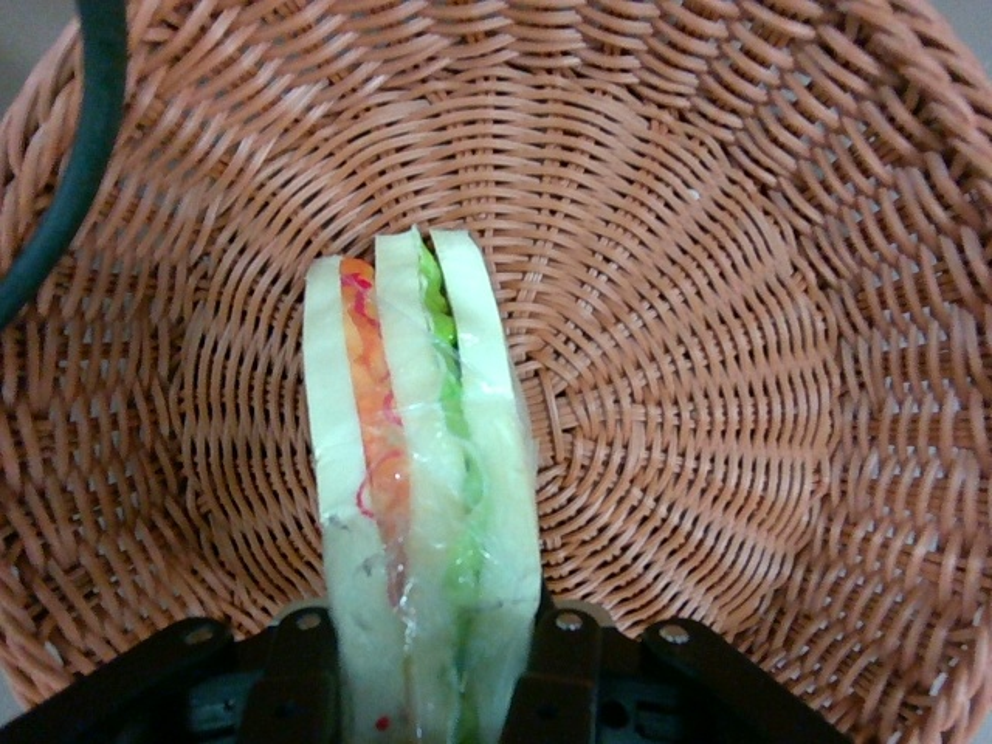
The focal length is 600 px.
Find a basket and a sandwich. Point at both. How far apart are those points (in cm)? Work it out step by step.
Basket: pixel (727, 310), depth: about 18.7 cm
Sandwich: pixel (419, 496), depth: about 12.5 cm
Offset in the image plane: about 9.9 cm
Depth offset = 18.7 - 12.5 = 6.2 cm
Distance = sqrt(offset in the image plane^2 + depth offset^2) = sqrt(9.9^2 + 6.2^2) = 11.7 cm
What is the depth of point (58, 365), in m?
0.17
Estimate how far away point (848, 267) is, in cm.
18.1
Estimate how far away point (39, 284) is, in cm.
15.4
